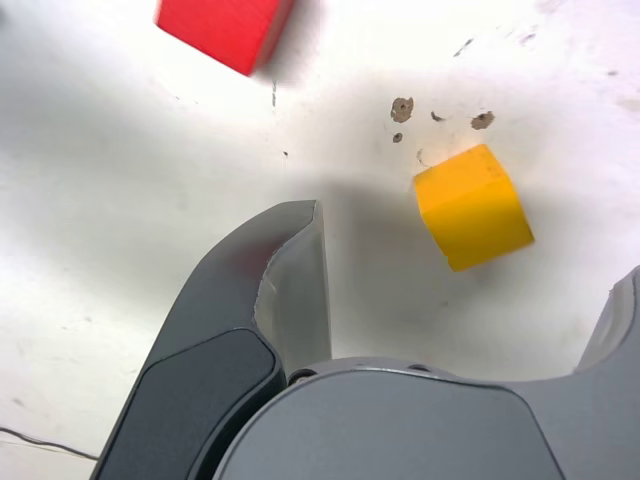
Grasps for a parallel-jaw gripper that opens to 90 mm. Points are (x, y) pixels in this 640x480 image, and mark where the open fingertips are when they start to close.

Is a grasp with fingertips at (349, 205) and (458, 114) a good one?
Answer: No

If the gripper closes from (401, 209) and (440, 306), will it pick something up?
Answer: No

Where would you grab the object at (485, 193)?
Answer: [[409, 222], [527, 172]]

